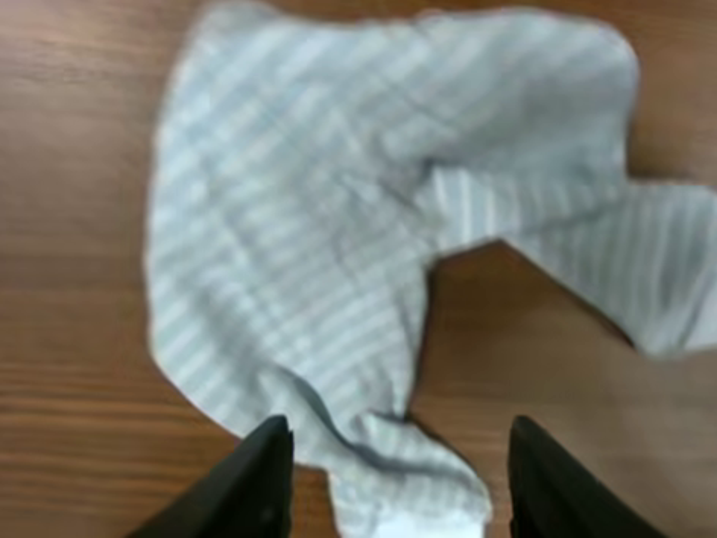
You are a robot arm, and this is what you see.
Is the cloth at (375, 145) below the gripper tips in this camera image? no
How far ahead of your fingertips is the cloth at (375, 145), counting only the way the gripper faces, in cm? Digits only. 13
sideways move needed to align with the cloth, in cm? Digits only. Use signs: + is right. -1
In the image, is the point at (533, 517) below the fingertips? yes
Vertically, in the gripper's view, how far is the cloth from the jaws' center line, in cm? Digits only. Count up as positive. 3
